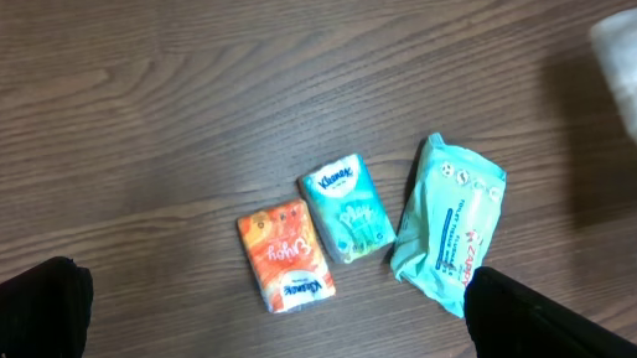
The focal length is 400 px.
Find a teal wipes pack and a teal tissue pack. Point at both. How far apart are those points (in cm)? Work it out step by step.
Teal wipes pack: at (451, 213), depth ≈ 31.4 cm
Teal tissue pack: at (338, 188), depth ≈ 30.3 cm
Difference in the image plane ≈ 9.3 cm
Depth difference = 31.4 - 30.3 = 1.1 cm
Straight-line distance = √(difference in the image plane² + depth difference²) = √(9.3² + 1.1²) = 9.4 cm
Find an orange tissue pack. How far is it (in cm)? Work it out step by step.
Pixel: (278, 232)
Edge pixels: (270, 210), (303, 305)
Apparent size = √((303 - 270)² + (305 - 210)²) = 101 px
True size ≈ 7.2 cm
Distance = focal length · true size / apparent size = 400 · 7.2 / 101 = 28.5 cm
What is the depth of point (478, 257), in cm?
31.2
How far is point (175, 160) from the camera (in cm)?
32.4
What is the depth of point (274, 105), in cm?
33.9
